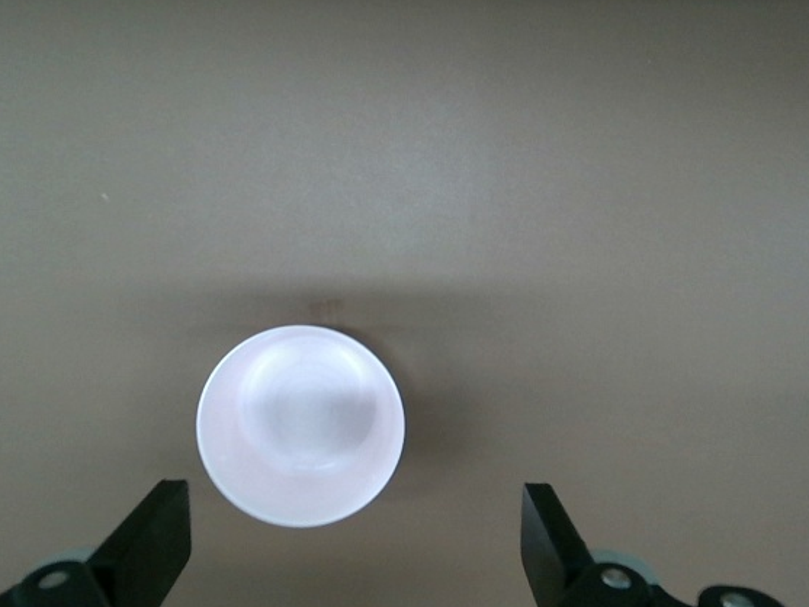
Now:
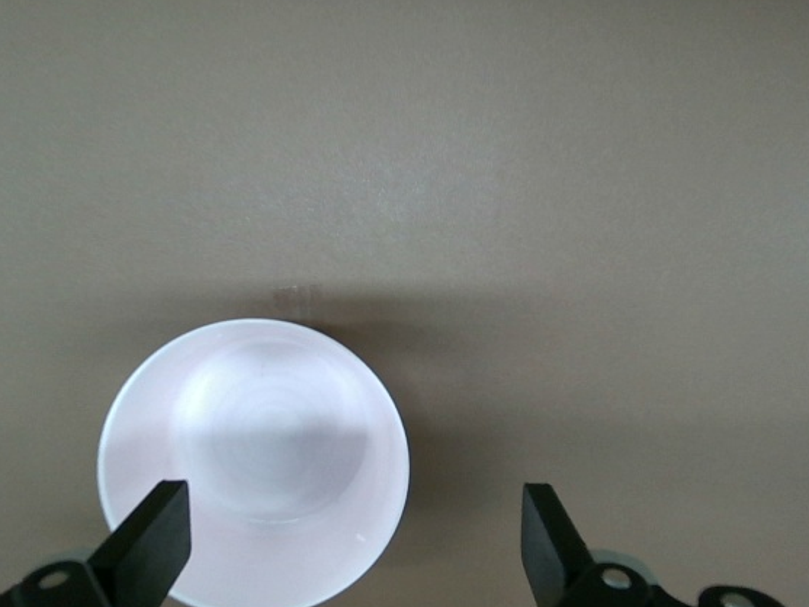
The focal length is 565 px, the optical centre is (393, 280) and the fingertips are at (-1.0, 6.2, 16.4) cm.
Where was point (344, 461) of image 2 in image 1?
[360, 425]
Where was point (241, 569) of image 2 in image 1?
[286, 495]
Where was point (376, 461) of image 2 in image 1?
[382, 425]
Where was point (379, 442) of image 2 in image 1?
[384, 412]
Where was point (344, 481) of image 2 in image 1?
[360, 439]
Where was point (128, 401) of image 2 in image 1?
[211, 387]
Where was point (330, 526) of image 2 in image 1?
[349, 468]
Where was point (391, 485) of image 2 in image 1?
[392, 440]
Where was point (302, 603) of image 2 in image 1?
[330, 517]
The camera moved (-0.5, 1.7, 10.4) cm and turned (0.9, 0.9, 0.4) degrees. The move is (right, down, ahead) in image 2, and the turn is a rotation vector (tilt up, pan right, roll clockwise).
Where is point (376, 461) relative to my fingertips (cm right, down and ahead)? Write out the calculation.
Same point in image 1: (382, 425)
Lens distortion: small
Without the rotation = (382, 425) rotated by (-0.9, -0.9, -0.4) degrees = (374, 435)
Parallax in y = 435 - 461 = -26 px
Pixels from centre = 435 - 280 = 155 px
Depth = (focal length * move down - pixels from centre * move ahead) / parallax = (565 * 1.7 - 155 * 10.4) / (-26) = (960.5 - 1612) / (-26) = -651.5 / (-26) = 25.1 cm
Right of the camera = (x - centre x) * depth / focal length = (376 - 393) * 25.1 / 565 = -0.8 cm
Down from the camera = (y - centre y) * depth / focal length = (461 - 280) * 25.1 / 565 = 8.0 cm
From the fingertips = (right, down, depth) - fingertips = (-0.8, 8.0, 25.1) - (-1.0, 6.2, 16.4) = (0.2, 1.8, 8.7) cm
Between the fingers? no
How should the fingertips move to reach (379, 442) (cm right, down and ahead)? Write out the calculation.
Same point in image 1: (384, 412)
Lens distortion: small
Without the rotation = (384, 412) rotated by (-0.9, -0.9, -0.4) degrees = (376, 422)
Parallax in y = 422 - 442 = -20 px
Pixels from centre = 422 - 280 = 142 px
Depth = (focal length * move down - pixels from centre * move ahead) / parallax = (565 * 1.7 - 142 * 10.4) / (-20) = (960.5 - 1476.8) / (-20) = -516.3 / (-20) = 25.8 cm
Right of the camera = (x - centre x) * depth / focal length = (379 - 393) * 25.8 / 565 = -0.6 cm
Down from the camera = (y - centre y) * depth / focal length = (442 - 280) * 25.8 / 565 = 7.4 cm
From the fingertips = (right, down, depth) - fingertips = (-0.6, 7.4, 25.8) - (-1.0, 6.2, 16.4) = (0.4, 1.2, 9.4) cm
Between the fingers? no
